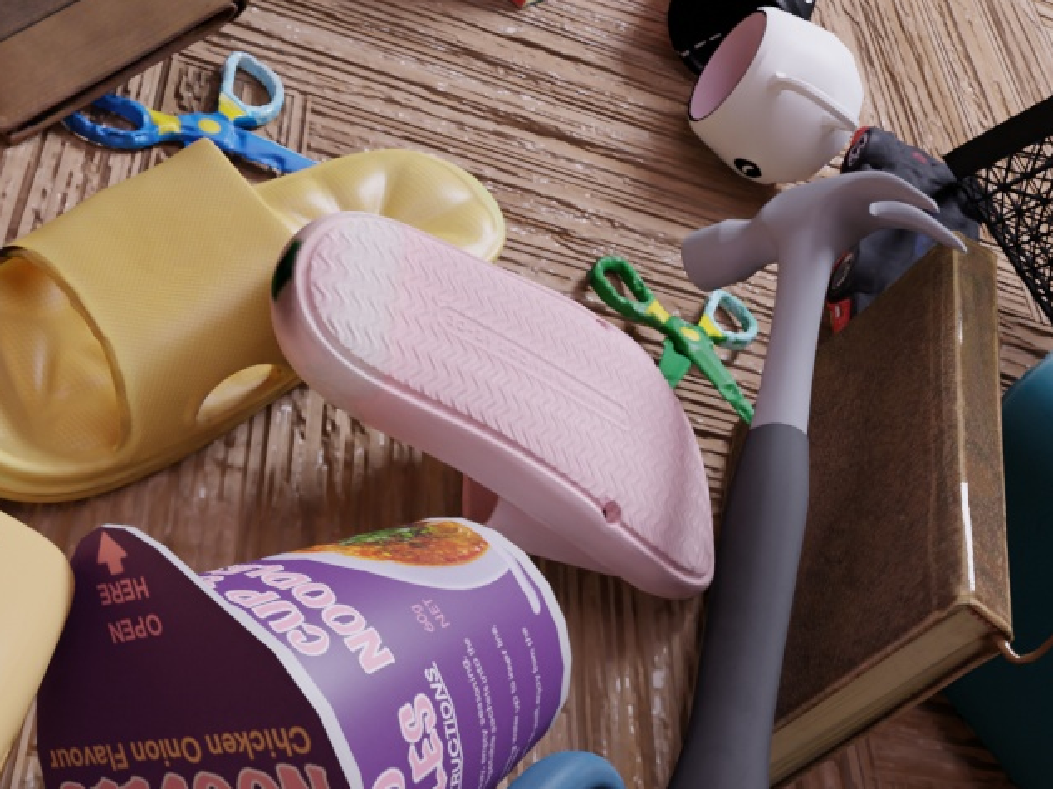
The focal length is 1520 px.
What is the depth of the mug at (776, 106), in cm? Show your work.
Edges: (835, 35), (729, 167)
True span parallel to the image plane ≈ 9.1 cm
Span in the image = √((835 − 729)² + (167 − 35)²) = 169 px
Distance = focal length × true span ÷ span in the image = 1520 × 9.1 ÷ 169 = 81.8 cm
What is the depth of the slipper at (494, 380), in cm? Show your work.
Edges: (279, 258), (714, 547)
True span parallel to the image plane ≈ 19.6 cm
Span in the image = √((714 − 279)² + (547 − 258)²) = 522 px
Distance = focal length × true span ÷ span in the image = 1520 × 19.6 ÷ 522 = 57.1 cm
